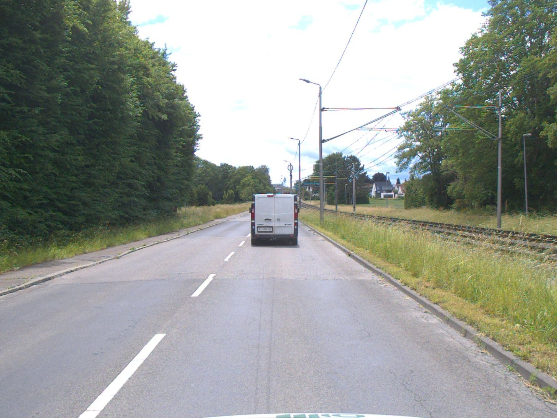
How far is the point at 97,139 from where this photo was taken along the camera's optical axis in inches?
1071

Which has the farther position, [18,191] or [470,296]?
[18,191]

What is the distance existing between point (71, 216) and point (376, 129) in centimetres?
1883

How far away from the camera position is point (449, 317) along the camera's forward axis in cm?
762

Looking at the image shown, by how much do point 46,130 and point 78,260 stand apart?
18.3 feet

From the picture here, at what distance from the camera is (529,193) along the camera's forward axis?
4767cm

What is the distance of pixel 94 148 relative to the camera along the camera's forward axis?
91.0ft

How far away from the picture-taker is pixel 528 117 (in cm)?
3967

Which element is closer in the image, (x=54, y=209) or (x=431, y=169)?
(x=54, y=209)

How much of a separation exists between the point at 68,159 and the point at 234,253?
11.7 m

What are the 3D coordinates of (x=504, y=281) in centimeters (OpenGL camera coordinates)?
(304, -93, -750)

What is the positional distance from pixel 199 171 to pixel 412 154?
34023mm

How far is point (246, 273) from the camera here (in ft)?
41.2

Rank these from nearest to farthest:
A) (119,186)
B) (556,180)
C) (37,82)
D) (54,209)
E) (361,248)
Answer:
(361,248) → (37,82) → (54,209) → (119,186) → (556,180)

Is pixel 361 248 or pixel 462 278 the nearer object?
pixel 462 278

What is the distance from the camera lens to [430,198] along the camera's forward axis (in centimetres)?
7780

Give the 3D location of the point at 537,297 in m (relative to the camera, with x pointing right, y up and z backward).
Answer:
(3.10, -1.02, -6.66)

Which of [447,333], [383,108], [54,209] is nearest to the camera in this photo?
[447,333]

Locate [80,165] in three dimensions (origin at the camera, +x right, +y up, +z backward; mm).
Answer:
(-9146, 1930, -26171)

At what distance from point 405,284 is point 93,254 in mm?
11851

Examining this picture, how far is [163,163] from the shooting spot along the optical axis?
40410 millimetres

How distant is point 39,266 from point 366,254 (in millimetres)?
8902

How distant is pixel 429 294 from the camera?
9.18 m
